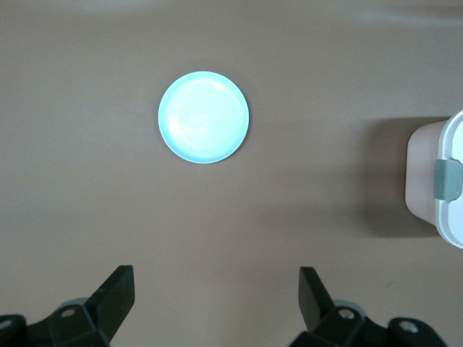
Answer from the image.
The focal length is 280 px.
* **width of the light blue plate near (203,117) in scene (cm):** 18.7
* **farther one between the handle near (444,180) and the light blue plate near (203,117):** light blue plate
